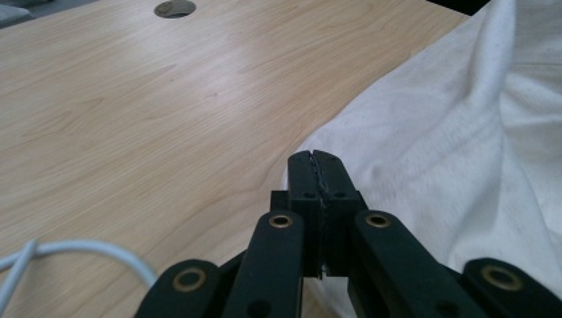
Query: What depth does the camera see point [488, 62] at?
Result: 18.6 cm
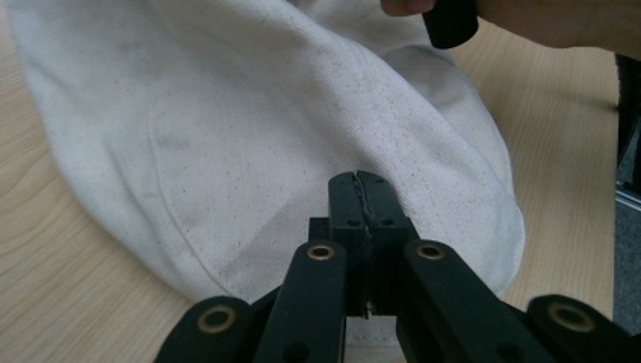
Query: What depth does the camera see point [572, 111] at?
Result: 20.8 cm
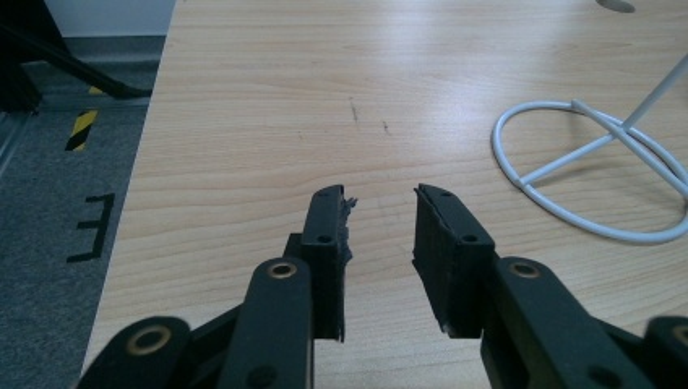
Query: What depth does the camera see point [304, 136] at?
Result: 24.2 cm
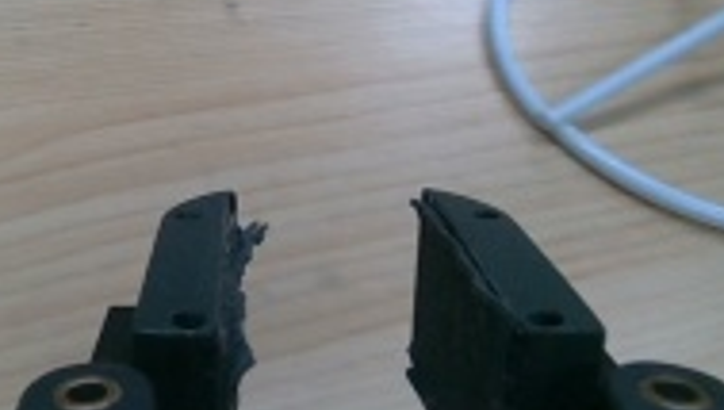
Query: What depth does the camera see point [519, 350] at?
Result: 7.8 cm
